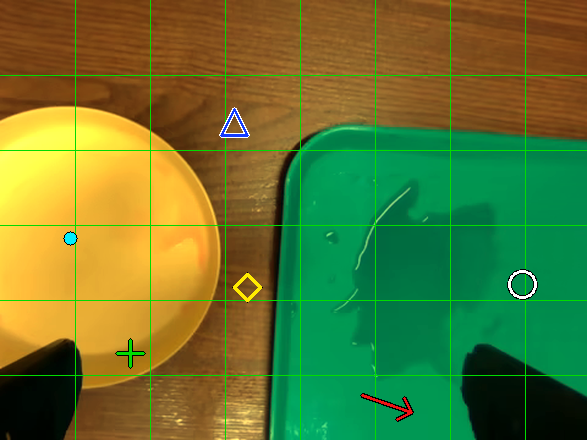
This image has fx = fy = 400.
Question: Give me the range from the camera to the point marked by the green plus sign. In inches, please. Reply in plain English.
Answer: The distance from the camera to the point marked by the green plus sign is 10.9 inches.

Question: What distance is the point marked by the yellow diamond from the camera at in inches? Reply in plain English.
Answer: The distance between the lens and the point marked by the yellow diamond is 11.8 inches.

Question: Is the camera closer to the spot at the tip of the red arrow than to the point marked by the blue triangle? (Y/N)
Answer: N.

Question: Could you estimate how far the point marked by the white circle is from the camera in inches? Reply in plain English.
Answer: The camera is separated from the point marked by the white circle by 13.2 inches.

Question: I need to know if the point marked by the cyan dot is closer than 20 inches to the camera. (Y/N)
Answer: Y.

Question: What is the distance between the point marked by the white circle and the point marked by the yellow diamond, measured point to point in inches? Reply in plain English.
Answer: From the point marked by the white circle to the point marked by the yellow diamond it is 8.9 inches.

